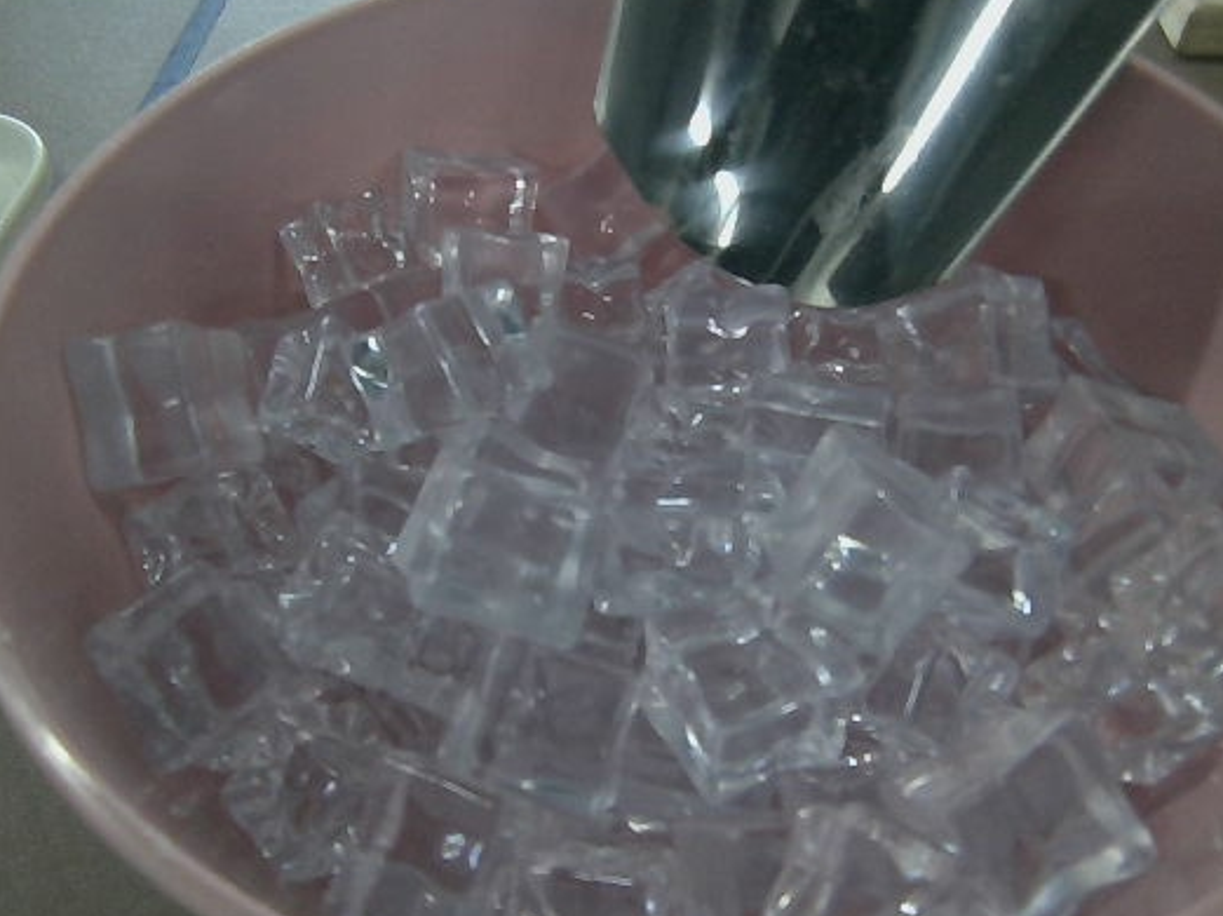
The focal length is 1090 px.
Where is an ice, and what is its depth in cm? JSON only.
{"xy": [163, 393], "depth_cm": 18.1}
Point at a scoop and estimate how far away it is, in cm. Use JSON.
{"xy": [841, 76], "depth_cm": 15.3}
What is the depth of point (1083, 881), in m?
0.134
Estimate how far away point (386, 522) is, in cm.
18.2
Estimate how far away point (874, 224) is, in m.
0.169
